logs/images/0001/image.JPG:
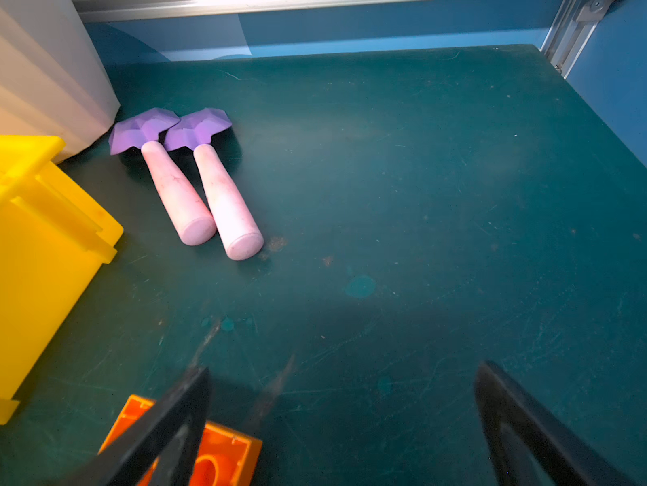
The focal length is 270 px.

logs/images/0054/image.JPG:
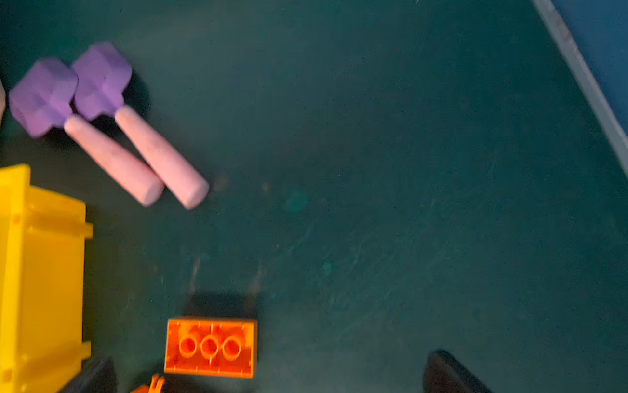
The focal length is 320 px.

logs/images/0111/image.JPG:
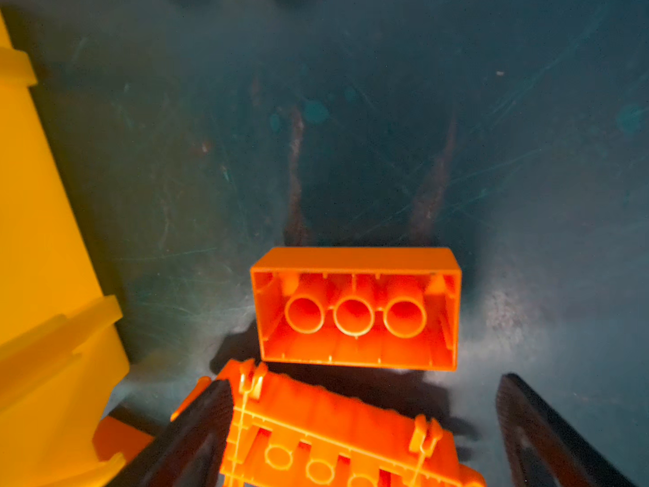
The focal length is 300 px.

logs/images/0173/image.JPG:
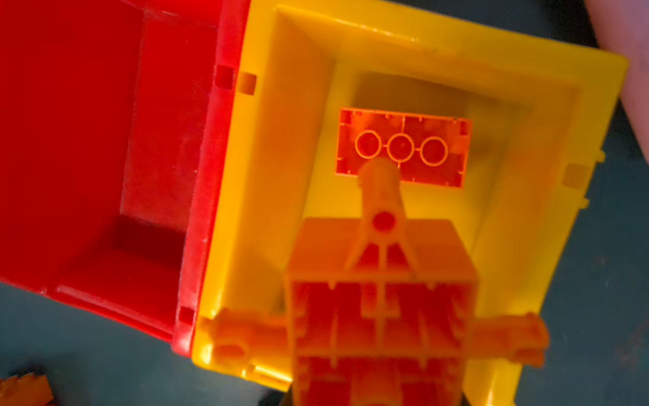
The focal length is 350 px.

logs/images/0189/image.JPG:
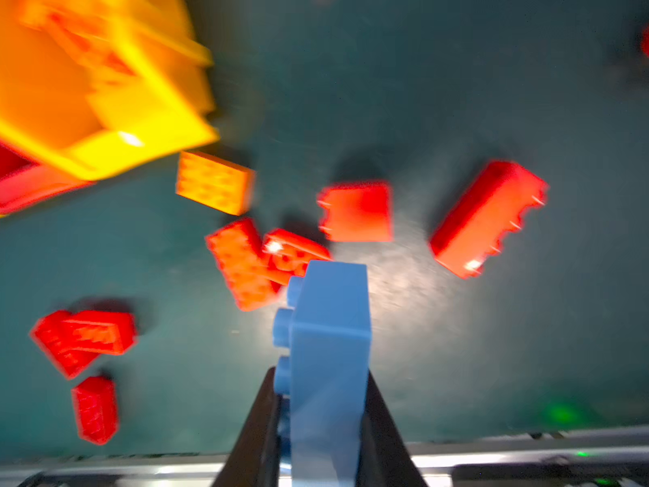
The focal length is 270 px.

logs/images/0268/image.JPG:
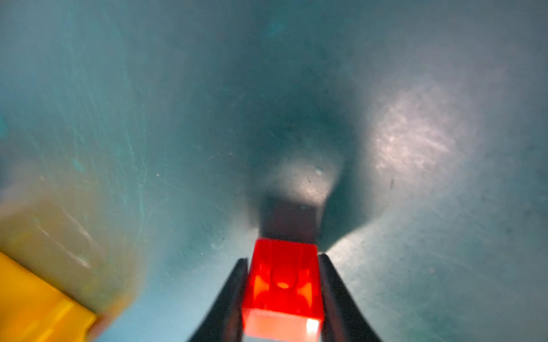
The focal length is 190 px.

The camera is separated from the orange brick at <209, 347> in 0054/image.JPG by 0.229 m.
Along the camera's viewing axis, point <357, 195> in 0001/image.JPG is 0.220 m out.
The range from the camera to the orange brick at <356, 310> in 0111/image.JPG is 0.098 m.
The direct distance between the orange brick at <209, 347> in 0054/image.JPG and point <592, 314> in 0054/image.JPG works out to 0.264 m.
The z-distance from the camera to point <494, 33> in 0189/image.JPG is 0.156 m.
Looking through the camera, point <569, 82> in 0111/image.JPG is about 0.082 m away.
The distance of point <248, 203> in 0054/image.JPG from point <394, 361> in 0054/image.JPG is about 0.154 m.
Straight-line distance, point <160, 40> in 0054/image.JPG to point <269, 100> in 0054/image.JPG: 0.131 m.
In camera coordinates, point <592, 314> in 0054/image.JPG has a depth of 0.259 m.
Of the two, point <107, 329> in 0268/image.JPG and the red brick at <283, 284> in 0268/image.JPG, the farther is point <107, 329> in 0268/image.JPG.
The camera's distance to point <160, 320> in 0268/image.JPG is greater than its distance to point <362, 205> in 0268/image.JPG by 0.103 m.
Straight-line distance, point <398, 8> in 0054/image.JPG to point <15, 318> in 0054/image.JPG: 0.371 m.
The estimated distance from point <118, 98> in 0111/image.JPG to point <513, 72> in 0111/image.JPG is 0.136 m.
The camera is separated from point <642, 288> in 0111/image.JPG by 0.094 m.
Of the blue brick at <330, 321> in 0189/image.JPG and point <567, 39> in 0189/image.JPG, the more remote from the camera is point <567, 39> in 0189/image.JPG.
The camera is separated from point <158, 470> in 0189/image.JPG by 0.322 m.
